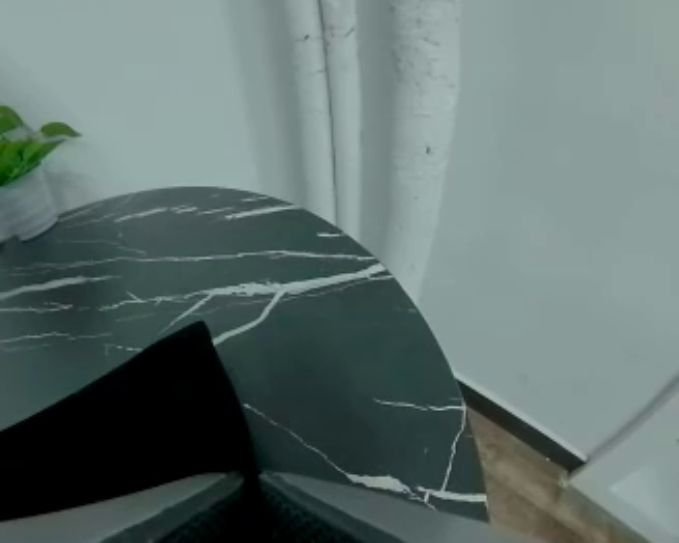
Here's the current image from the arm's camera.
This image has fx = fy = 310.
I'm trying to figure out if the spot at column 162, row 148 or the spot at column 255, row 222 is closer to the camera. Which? the spot at column 255, row 222
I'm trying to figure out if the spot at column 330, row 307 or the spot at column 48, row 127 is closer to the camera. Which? the spot at column 330, row 307
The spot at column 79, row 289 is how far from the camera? approx. 9.3 inches
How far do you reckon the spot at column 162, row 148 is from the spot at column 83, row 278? approx. 17.5 inches
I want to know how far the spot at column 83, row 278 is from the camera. approx. 9.8 inches
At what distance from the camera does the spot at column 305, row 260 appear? approx. 10.2 inches
